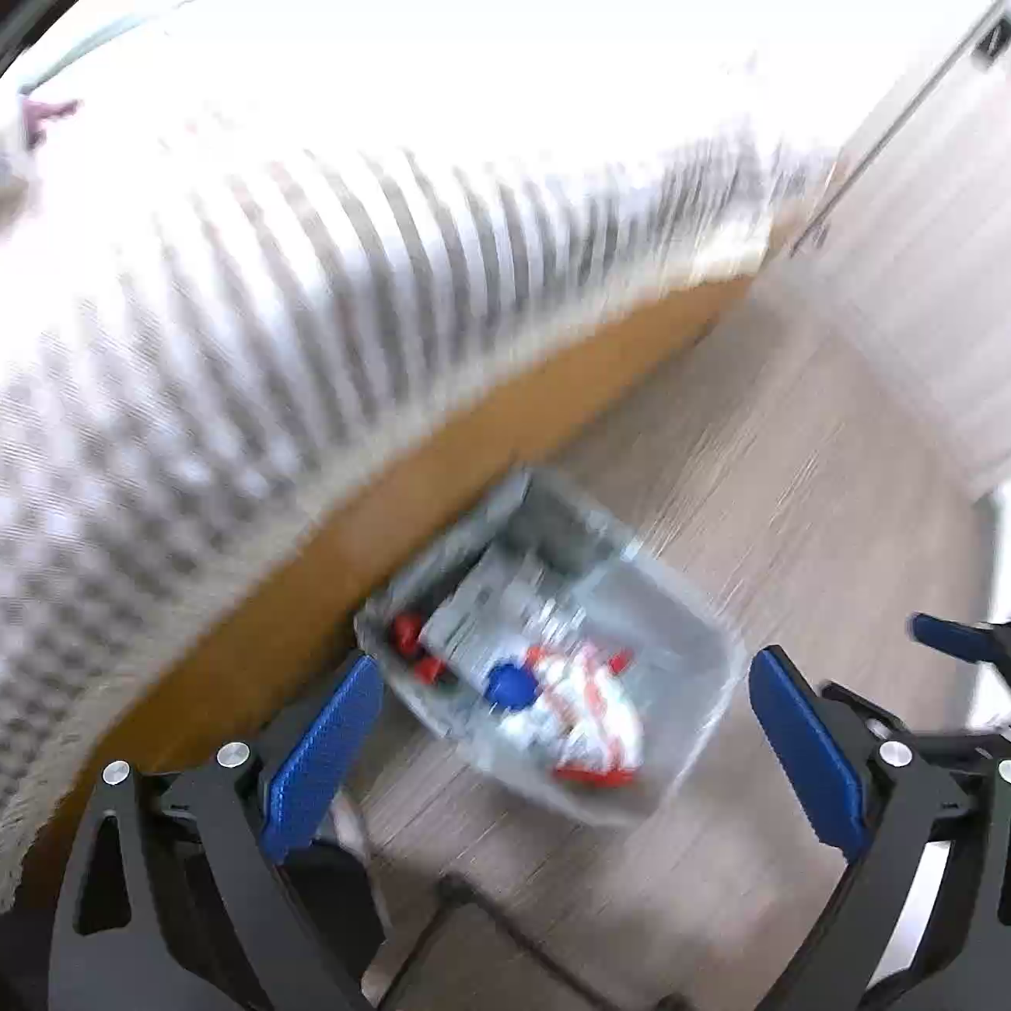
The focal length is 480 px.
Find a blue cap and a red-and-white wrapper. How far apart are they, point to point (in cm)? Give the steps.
Blue cap: pixel (512, 687), depth ~ 49.3 cm
Red-and-white wrapper: pixel (594, 716), depth ~ 50.0 cm
Gap in the image plane ~ 9.6 cm
Depth gap = 50.0 - 49.3 = 0.7 cm
Total distance = sqrt(gap in the image plane**2 + depth gap**2) = sqrt(9.6**2 + 0.7**2) = 9.6 cm
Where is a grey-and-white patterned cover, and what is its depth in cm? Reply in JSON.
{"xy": [221, 327], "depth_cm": 8.4}
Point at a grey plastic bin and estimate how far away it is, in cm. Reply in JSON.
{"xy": [695, 631], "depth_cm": 45.1}
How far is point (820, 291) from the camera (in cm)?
102.3
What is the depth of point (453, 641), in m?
0.50
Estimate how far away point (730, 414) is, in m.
0.81
